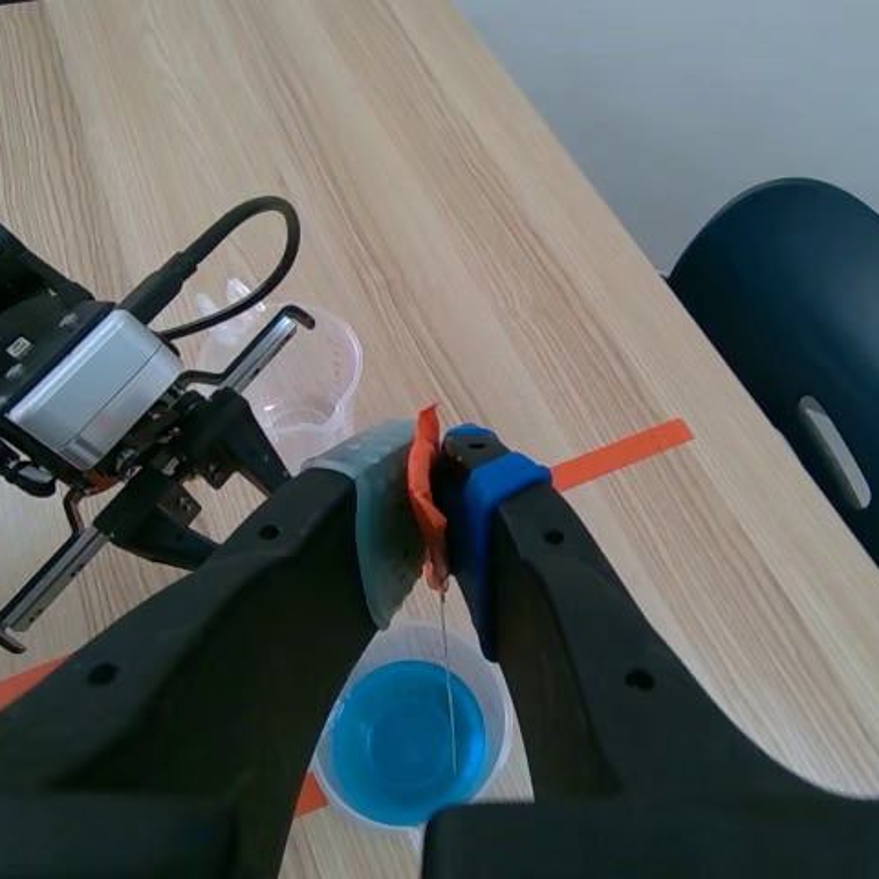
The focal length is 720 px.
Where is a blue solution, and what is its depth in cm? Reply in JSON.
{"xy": [390, 731], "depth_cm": 38.1}
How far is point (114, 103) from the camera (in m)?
0.638
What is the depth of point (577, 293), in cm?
58.5
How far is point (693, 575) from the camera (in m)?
0.476
